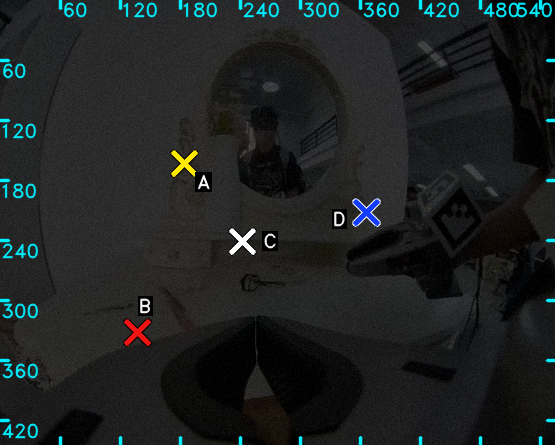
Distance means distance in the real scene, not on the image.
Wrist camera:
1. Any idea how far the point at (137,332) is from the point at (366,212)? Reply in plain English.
Looks like 72.8 cm.
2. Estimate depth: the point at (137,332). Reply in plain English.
Looks like 13.7 cm.
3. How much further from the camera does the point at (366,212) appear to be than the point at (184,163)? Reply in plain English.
The point at (366,212) is 18.8 cm farther back.
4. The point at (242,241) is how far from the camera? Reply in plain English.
I'd say 48.8 cm.
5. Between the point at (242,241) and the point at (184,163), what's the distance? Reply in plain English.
About 29.0 cm apart.
